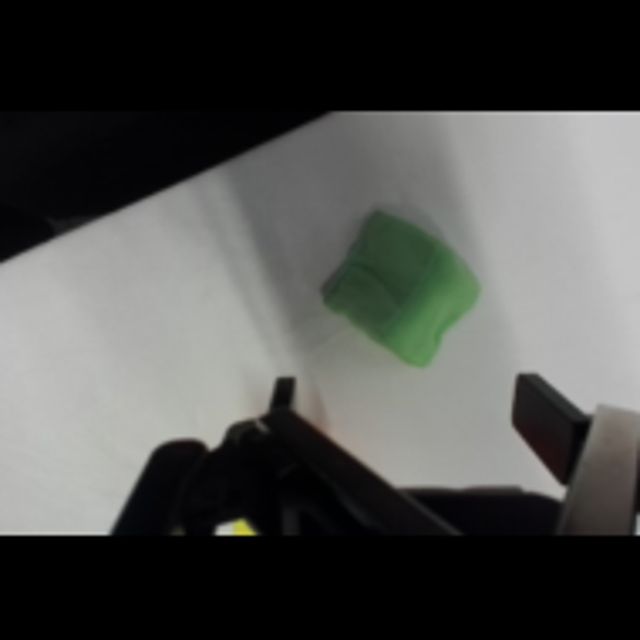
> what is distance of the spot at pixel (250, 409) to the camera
0.320 m
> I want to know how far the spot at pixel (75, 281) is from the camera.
0.306 m
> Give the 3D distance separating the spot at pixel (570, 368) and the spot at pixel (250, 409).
0.251 m
